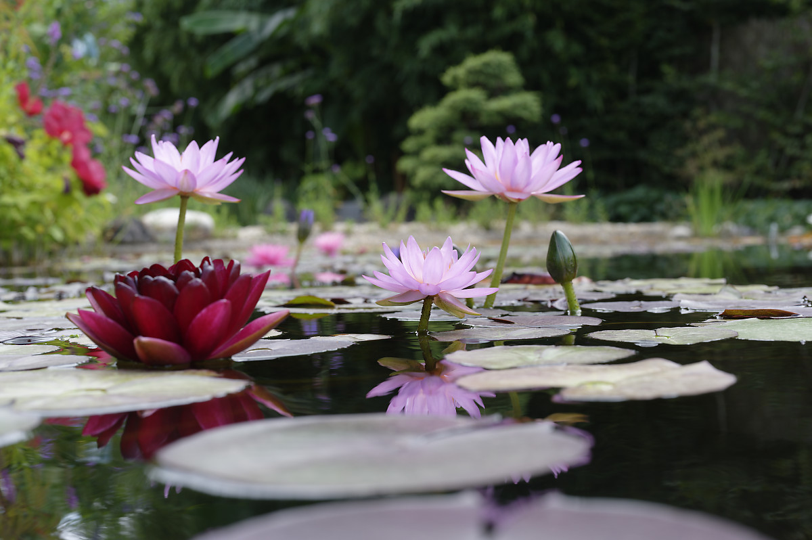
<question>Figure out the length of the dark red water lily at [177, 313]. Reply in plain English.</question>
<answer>Roughly 16.0 cm at its longest.</answer>
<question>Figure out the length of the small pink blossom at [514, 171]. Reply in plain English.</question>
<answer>Roughly 12.2 cm at its longest.</answer>
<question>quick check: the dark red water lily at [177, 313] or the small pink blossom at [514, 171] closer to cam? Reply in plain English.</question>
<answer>Pretty sure it's the dark red water lily.</answer>
